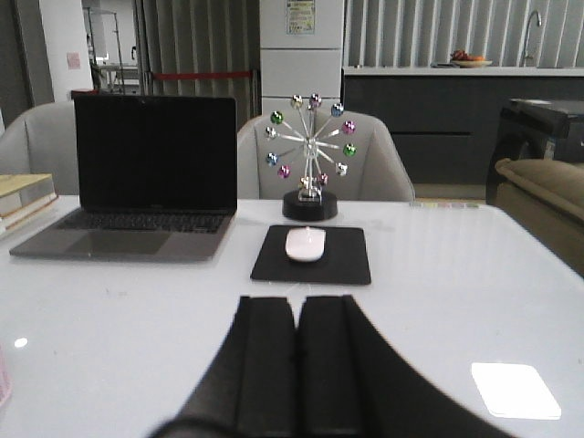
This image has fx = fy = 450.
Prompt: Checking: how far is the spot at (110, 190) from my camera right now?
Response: Estimated at 0.849 m.

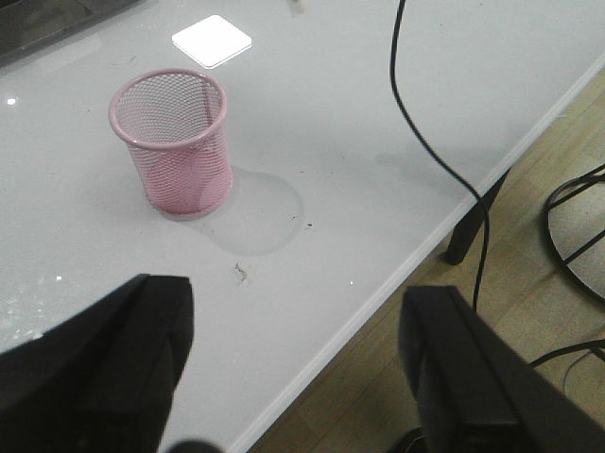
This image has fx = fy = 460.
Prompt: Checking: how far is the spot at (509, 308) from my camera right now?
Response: Estimated at 1.169 m.

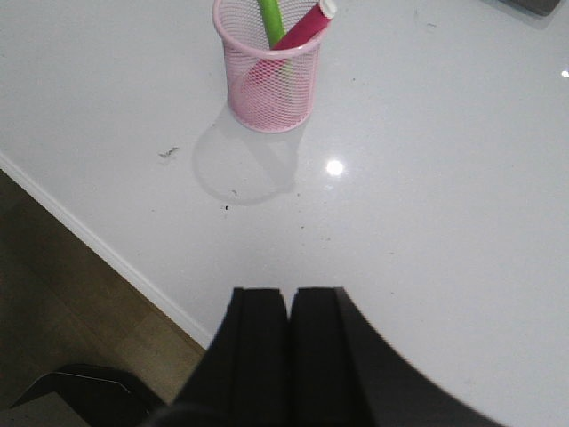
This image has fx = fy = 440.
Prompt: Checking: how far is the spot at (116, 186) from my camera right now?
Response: Estimated at 0.373 m.

